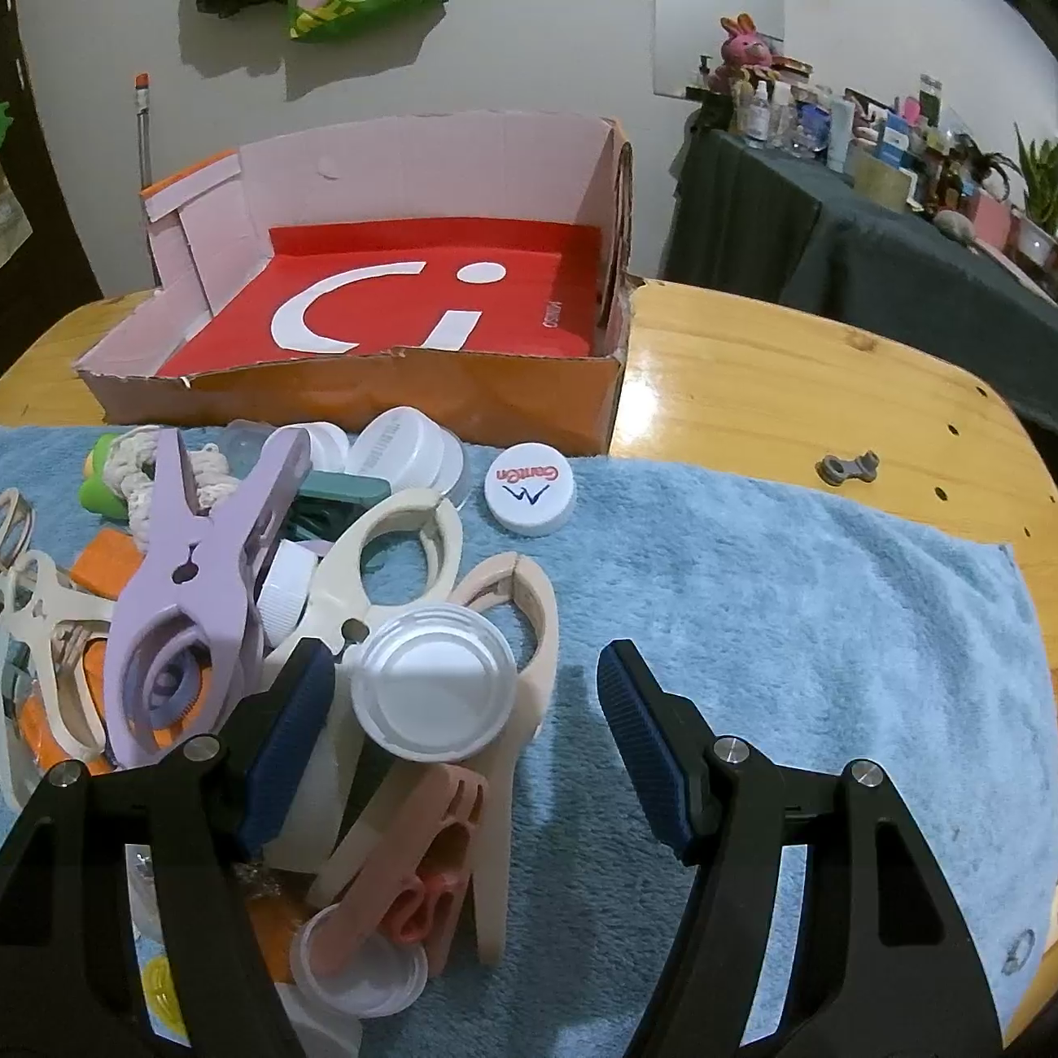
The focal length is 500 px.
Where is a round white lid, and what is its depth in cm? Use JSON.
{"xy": [435, 692], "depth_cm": 11.1}
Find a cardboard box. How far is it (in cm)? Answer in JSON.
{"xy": [386, 391], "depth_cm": 17.4}
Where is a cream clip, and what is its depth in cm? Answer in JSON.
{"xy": [386, 554], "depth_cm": 16.8}
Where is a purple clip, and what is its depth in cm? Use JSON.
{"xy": [190, 587], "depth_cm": 10.6}
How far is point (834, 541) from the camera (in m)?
0.157
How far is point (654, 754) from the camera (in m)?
0.076
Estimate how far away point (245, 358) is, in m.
0.253
